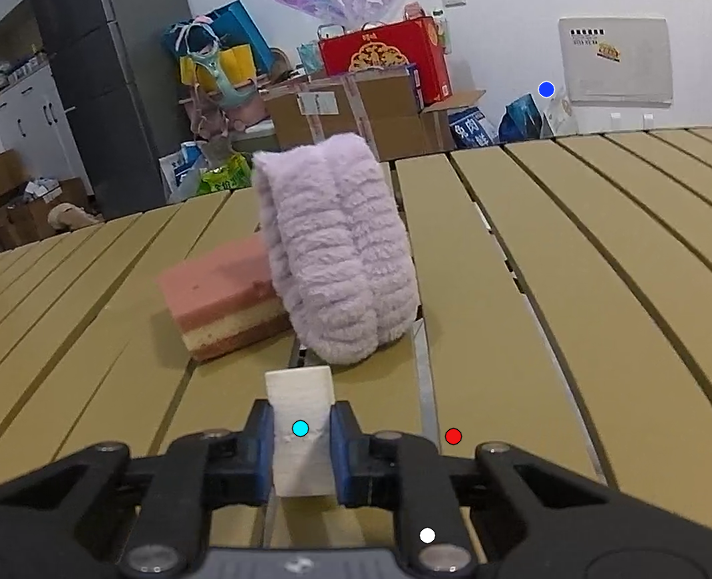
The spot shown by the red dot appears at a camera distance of 18 cm.
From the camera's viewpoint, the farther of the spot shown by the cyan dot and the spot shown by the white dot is the spot shown by the cyan dot.
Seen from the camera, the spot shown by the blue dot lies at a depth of 173 cm.
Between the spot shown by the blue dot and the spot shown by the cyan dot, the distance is 195 cm.
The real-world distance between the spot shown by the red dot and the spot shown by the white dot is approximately 12 cm.
